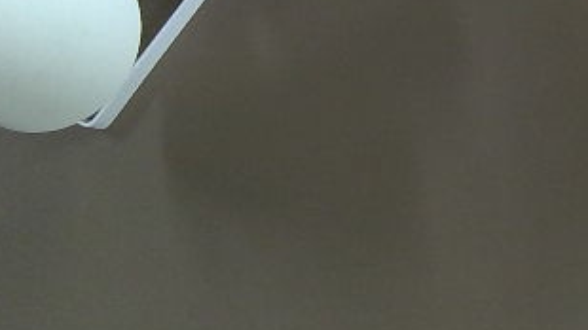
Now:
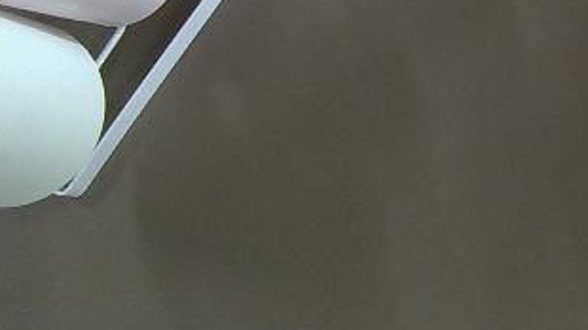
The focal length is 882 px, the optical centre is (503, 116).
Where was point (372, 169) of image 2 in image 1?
[411, 113]
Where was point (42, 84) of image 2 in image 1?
[79, 1]
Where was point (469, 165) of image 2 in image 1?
[513, 113]
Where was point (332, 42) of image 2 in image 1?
out of view
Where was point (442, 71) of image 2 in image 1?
[488, 13]
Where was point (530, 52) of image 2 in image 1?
out of view
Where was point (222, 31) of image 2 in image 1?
out of view
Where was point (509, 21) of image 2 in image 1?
out of view
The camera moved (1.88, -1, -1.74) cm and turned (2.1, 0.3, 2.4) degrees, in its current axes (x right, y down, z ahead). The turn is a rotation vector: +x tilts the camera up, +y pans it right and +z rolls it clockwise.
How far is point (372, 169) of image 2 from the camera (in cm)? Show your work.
In image 1: (411, 113)
Lens distortion: small
Corrected for the turn = (411, 113) rotated by (-2.1, -0.3, -2.4) degrees = (407, 149)
Shift in x = 407 − 372 = 35 px
Pixels from centre = 407 − 503 = -96 px
Depth = (focal length × move right − pixels from centre × move ahead) / shift = (882 × 1.88 − (-96) × (-1.74)) / 35 = (1658.16 − 167.04) / 35 = 1491.12 / 35 = 42.6 cm
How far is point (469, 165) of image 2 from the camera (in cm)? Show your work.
In image 1: (513, 113)
Lens distortion: small
Corrected for the turn = (513, 113) rotated by (-2.1, -0.3, -2.4) degrees = (509, 145)
Shift in x = 509 − 469 = 40 px
Pixels from centre = 509 − 503 = 6 px
Depth = (focal length × move right − pixels from centre × move ahead) / shift = (882 × 1.88 − 6 × (-1.74)) / 40 = (1658.16 − (-10.44)) / 40 = 1668.6 / 40 = 41.7 cm
